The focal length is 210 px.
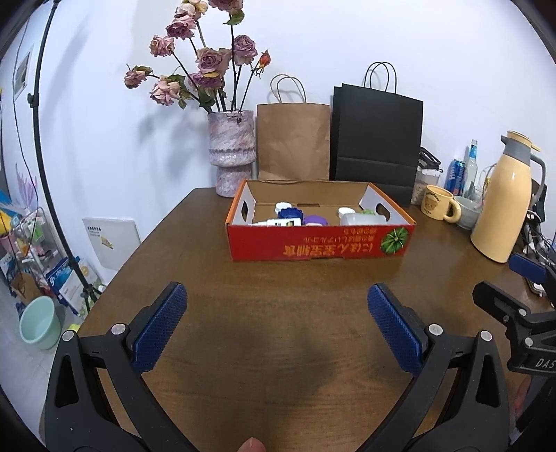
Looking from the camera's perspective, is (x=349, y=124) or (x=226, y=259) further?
(x=349, y=124)

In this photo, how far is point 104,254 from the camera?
2.897 feet

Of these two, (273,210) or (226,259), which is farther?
(273,210)

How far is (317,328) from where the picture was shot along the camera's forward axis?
0.23 m

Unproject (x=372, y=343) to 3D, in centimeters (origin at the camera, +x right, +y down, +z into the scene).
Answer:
(11.4, 14.6, 20.5)

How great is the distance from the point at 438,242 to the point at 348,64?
21.48 inches

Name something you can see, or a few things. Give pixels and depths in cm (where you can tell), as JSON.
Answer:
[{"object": "black bag", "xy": [376, 139], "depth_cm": 49.0}, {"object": "light stand", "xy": [42, 174]}, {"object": "blue cap", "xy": [290, 212], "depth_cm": 45.4}, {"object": "purple lid", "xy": [314, 220]}, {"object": "red cardboard box", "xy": [319, 243], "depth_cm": 33.1}, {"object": "brown paper bag", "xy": [294, 140], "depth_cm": 55.2}]

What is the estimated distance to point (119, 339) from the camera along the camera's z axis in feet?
0.17

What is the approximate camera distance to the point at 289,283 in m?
0.30

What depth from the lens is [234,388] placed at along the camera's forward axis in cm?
16.2

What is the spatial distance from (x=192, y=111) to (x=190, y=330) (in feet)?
2.01

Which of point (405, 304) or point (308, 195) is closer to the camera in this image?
point (405, 304)

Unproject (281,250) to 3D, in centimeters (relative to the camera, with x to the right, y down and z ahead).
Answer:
(0.8, 4.8, 33.7)

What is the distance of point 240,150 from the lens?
52.1 cm

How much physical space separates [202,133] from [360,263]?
1.899 ft

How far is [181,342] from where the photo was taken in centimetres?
20.6

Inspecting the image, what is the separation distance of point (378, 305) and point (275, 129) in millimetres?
547

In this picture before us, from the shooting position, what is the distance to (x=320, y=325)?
23.6cm
